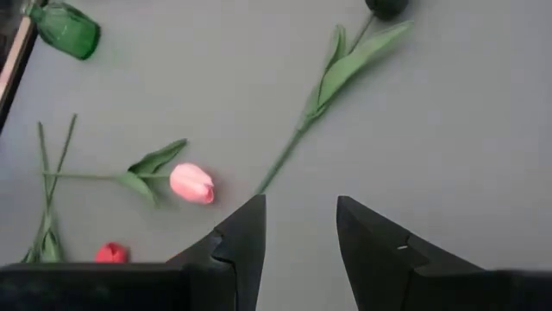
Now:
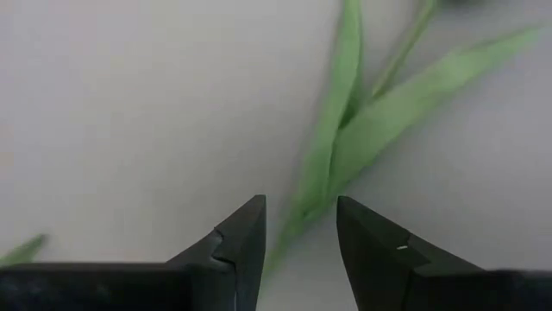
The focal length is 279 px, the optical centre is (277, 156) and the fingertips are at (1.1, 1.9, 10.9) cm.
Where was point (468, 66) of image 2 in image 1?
[380, 42]
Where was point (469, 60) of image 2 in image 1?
[380, 39]
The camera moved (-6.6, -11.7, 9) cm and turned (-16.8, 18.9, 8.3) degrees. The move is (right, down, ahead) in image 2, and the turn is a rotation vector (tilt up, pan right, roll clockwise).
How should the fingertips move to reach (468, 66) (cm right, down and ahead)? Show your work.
Same point in image 1: (380, 42)
Lens distortion: small
Corrected for the turn = (380, 42) rotated by (16.8, -18.9, -8.3) degrees = (267, -69)
Parallax in x = 267 - 468 = -201 px
Pixels from centre = 267 - 277 = -10 px
Depth = (focal length * move right - pixels from centre * move ahead) / parallax = (279 * (-6.6) - (-10) * 9) / (-201) = (-1841.4 - (-90)) / (-201) = -1751.4 / (-201) = 8.7 cm
Right of the camera = (x - centre x) * depth / focal length = (468 - 277) * 8.7 / 279 = 6.0 cm
Down from the camera = (y - centre y) * depth / focal length = (66 - 156) * 8.7 / 279 = -2.8 cm
Offset = (right, down, depth) - fingertips = (6.0, -2.8, 8.7) - (1.1, 1.9, 10.9) = (4.9, -4.7, -2.2) cm
Would closing now pinch that exact spot? no
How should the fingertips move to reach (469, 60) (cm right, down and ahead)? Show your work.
Same point in image 1: (380, 39)
Lens distortion: small
Corrected for the turn = (380, 39) rotated by (16.8, -18.9, -8.3) degrees = (267, -73)
Parallax in x = 267 - 469 = -202 px
Pixels from centre = 267 - 277 = -10 px
Depth = (focal length * move right - pixels from centre * move ahead) / parallax = (279 * (-6.6) - (-10) * 9) / (-202) = (-1841.4 - (-90)) / (-202) = -1751.4 / (-202) = 8.7 cm
Right of the camera = (x - centre x) * depth / focal length = (469 - 277) * 8.7 / 279 = 6.0 cm
Down from the camera = (y - centre y) * depth / focal length = (60 - 156) * 8.7 / 279 = -3.0 cm
Offset = (right, down, depth) - fingertips = (6.0, -3.0, 8.7) - (1.1, 1.9, 10.9) = (4.9, -4.9, -2.2) cm
Would closing now pinch that exact spot? no
